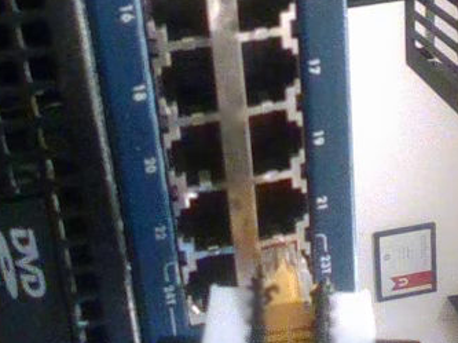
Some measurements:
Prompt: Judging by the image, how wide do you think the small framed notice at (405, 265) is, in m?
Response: Approximately 0.31 m

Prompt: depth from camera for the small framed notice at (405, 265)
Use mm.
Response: Approximately 4028 mm

